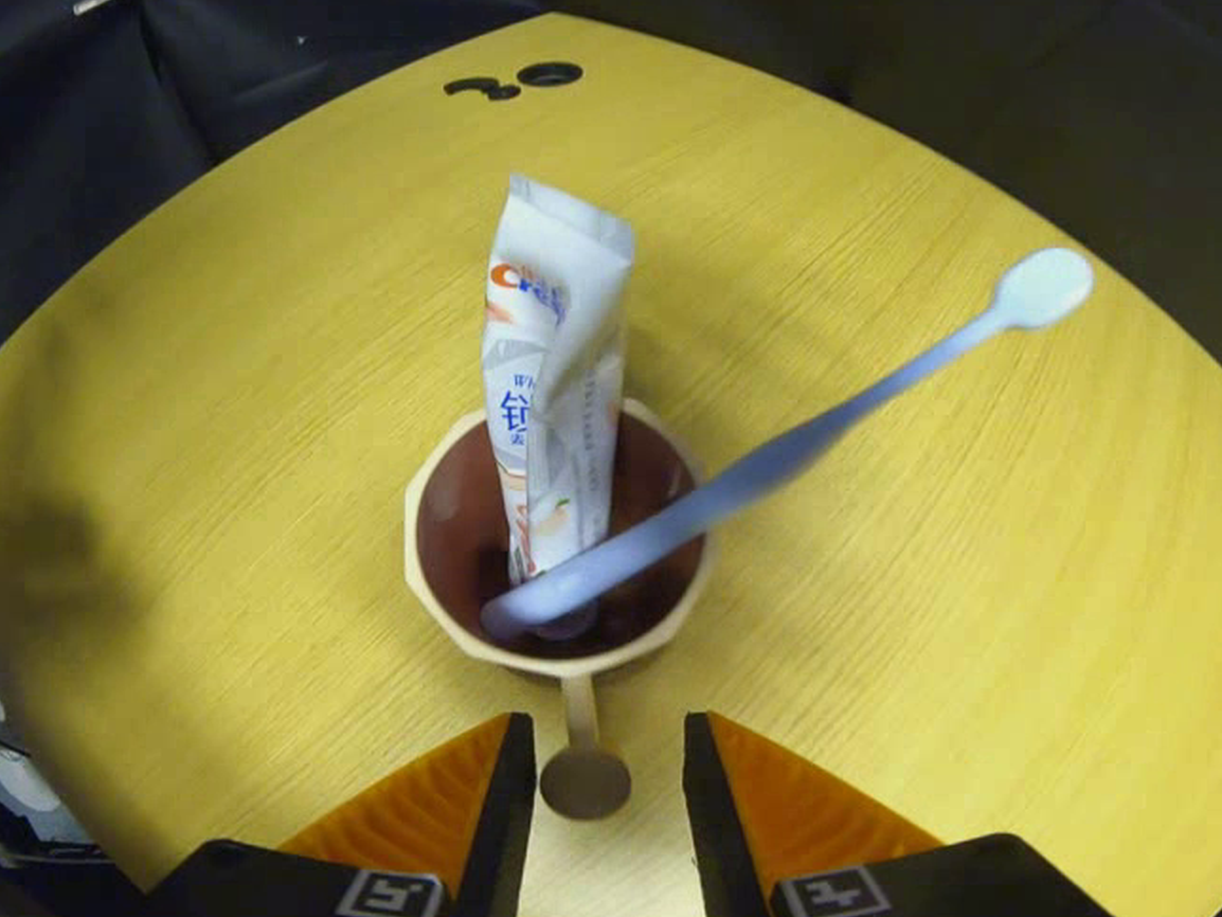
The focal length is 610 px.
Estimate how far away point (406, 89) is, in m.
0.41
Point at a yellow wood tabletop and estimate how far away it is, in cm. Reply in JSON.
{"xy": [999, 561], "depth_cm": 23.8}
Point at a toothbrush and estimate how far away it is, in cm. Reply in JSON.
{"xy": [800, 446], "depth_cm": 12.4}
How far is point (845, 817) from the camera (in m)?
0.09
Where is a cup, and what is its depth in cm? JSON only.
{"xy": [468, 521], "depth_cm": 17.5}
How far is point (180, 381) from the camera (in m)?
0.31
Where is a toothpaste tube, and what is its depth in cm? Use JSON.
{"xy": [546, 351], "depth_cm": 12.6}
